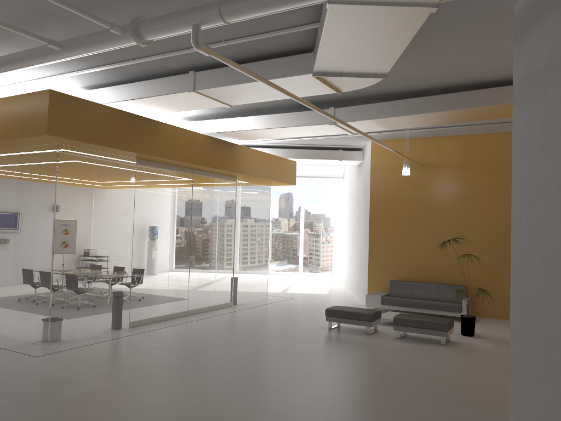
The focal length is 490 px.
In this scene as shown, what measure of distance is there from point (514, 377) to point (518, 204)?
1.81m

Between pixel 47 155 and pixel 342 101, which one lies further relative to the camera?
pixel 342 101

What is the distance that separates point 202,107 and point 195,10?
3.92 metres

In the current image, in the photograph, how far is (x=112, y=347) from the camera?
7.85 metres

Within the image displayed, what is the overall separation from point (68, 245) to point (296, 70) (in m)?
4.77

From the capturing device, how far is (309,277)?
20662mm

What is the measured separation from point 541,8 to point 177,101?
5.55 metres

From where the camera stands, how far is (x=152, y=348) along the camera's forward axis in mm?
7821

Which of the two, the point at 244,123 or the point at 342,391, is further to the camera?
the point at 244,123

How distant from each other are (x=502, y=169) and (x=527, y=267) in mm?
7608

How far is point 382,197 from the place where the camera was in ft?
43.2

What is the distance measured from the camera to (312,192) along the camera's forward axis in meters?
21.4

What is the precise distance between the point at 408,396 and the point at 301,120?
18.2ft

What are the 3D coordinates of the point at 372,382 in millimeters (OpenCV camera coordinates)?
(1218, 2273, 6411)

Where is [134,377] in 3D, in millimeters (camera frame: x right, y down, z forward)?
(-1903, 2174, 6333)

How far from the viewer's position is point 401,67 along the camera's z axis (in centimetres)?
740

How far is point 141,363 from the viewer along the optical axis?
274 inches

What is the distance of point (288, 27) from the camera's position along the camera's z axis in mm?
6062

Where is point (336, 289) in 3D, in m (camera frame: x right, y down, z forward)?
(1.89, 2.69, 16.49)

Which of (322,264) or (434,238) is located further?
(322,264)

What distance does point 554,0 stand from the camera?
454cm

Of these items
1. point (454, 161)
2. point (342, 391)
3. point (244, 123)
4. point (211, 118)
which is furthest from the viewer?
point (454, 161)

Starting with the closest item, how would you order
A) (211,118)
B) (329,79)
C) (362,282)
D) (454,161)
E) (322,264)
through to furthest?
(329,79) → (211,118) → (454,161) → (362,282) → (322,264)
